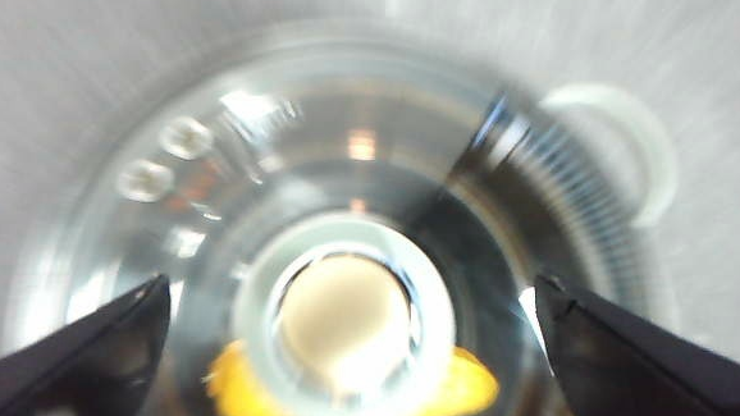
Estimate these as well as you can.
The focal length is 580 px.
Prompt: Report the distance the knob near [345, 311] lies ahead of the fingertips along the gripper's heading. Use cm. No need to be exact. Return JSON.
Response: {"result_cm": 3}

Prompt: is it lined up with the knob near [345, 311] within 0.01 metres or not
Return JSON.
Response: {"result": false}

